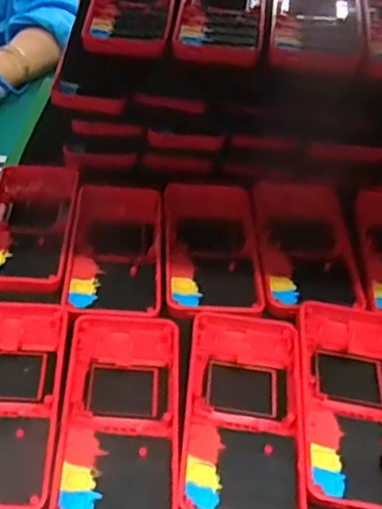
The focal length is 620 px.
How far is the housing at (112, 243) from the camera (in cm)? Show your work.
Endpoints: (115, 186), (116, 313)
Physical size ≈ 8.7 cm
Apparent size = √((116 − 115)² + (313 − 186)²) = 127 px
Depth = focal length × physical size / apparent size = 620 × 8.7 / 127 = 42.5 cm
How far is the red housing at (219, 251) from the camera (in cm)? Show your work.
Endpoints: (215, 185), (216, 312)
Physical size ≈ 8.7 cm
Apparent size = √((216 − 215)² + (312 − 185)²) = 127 px
Depth = focal length × physical size / apparent size = 620 × 8.7 / 127 = 42.5 cm
